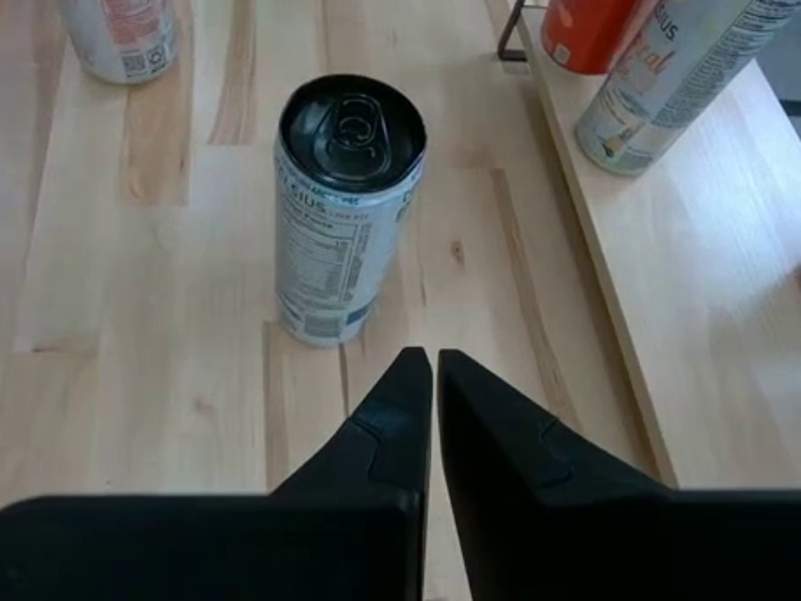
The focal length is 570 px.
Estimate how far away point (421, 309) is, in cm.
35.6
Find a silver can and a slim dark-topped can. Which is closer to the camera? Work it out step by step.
Silver can: pixel (723, 11), depth ≈ 26.6 cm
Slim dark-topped can: pixel (349, 151), depth ≈ 20.5 cm
Depths: 20.5 < 26.6
Answer: slim dark-topped can
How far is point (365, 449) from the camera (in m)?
0.07
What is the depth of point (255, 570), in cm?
3.5
